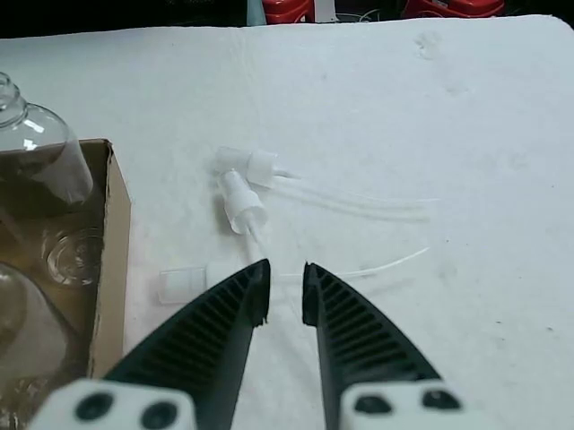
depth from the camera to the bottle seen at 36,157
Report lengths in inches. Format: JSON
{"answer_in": 6.1}

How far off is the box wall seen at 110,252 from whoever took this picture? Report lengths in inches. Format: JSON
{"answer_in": 7.4}

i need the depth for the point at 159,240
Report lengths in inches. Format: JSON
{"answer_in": 9.5}

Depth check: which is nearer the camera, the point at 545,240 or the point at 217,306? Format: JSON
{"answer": "point at 217,306"}

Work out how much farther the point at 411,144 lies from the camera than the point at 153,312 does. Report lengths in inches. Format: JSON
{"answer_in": 3.9}

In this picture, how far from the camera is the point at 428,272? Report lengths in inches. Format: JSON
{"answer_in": 9.4}

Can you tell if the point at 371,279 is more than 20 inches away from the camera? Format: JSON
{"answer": false}

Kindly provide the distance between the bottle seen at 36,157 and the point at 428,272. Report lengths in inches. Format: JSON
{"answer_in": 8.0}

